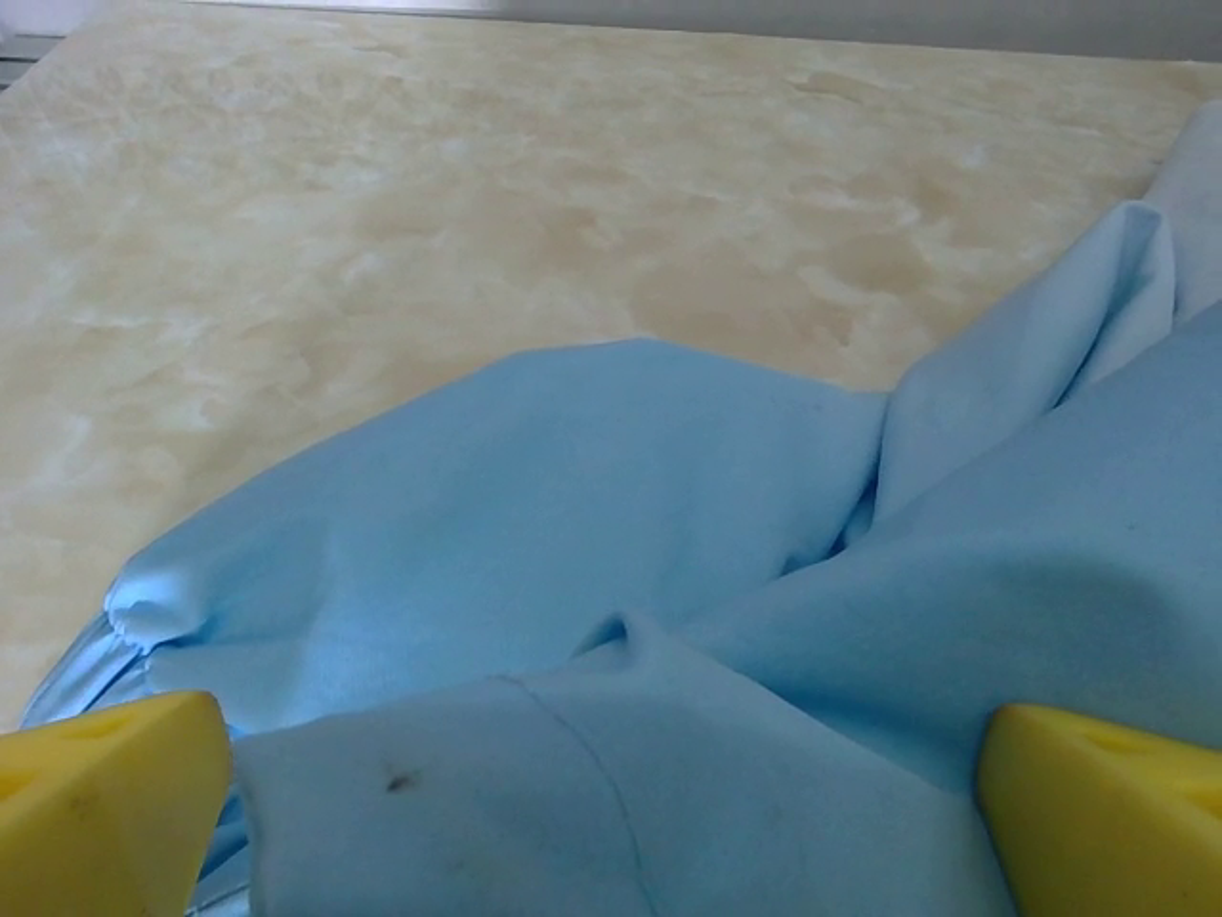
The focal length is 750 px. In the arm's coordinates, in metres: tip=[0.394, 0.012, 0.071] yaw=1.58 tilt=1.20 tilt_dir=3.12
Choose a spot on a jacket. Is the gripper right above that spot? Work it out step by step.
Jacket: at (631, 574)
Where the gripper would land: (579, 867)
Error right in the picture ~ 0.010 m
Error up in the picture ~ 0.056 m
Picture right, in the arm's axes = (cos(yaw), sin(yaw)) = (cos(1.58), sin(1.58)) = (-0.009, 1.000)
Picture up, in the arm's axes = (-sin(yaw), cos(yaw)) = (-1.000, -0.009)
Move = error right * picture right + error up * picture up = 0.010 * (-0.009, 1.000) + 0.056 * (-1.000, -0.009) = (-0.056, 0.009) m
Goal = tip + move = (0.394, 0.012) + (-0.056, 0.009) = (0.338, 0.021) m
Length of the move = sqrt((-0.056)**2 + 0.009**2) = 0.057 m
Lined up (within 0.02 m)? 0.057 >= 0.02, so no
